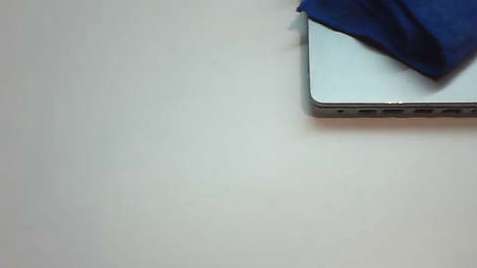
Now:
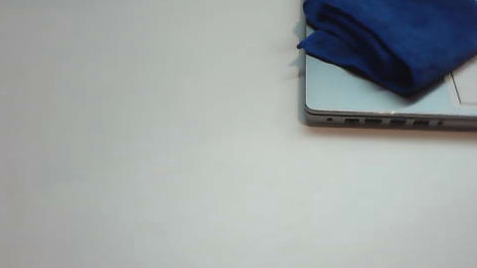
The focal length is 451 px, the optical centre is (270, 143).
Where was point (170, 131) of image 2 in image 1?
[150, 131]
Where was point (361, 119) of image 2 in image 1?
[379, 109]
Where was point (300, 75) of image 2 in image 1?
[302, 43]
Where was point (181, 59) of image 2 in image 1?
[155, 26]
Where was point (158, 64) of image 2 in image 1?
[128, 35]
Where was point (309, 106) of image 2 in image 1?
[314, 97]
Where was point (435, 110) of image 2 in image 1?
[469, 96]
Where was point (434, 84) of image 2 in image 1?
[469, 57]
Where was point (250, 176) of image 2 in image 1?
[247, 191]
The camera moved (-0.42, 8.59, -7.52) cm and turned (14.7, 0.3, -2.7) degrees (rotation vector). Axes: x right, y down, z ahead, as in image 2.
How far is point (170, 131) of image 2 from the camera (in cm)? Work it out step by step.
In image 1: (150, 131)
Lens distortion: small
Corrected for the turn = (150, 131) rotated by (-14.7, -0.3, 2.7) degrees = (142, 243)
Parallax in y = 243 − 131 = 112 px
Pixels from centre = 243 − 143 = 100 px
Depth = (focal length × move down − pixels from centre × move ahead) ÷ parallax = (451 × 8.59 − 100 × (-7.52)) ÷ 112 = (3874.09 − (-752)) ÷ 112 = 4626.09 ÷ 112 = 41.3 cm
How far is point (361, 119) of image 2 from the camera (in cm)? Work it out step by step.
In image 1: (379, 109)
Lens distortion: small
Corrected for the turn = (379, 109) rotated by (-14.7, -0.3, 2.7) degrees = (377, 231)
Parallax in y = 231 − 119 = 112 px
Pixels from centre = 231 − 143 = 88 px
Depth = (focal length × move down − pixels from centre × move ahead) ÷ parallax = (451 × 8.59 − 88 × (-7.52)) ÷ 112 = (3874.09 − (-661.76)) ÷ 112 = 4535.85 ÷ 112 = 40.5 cm
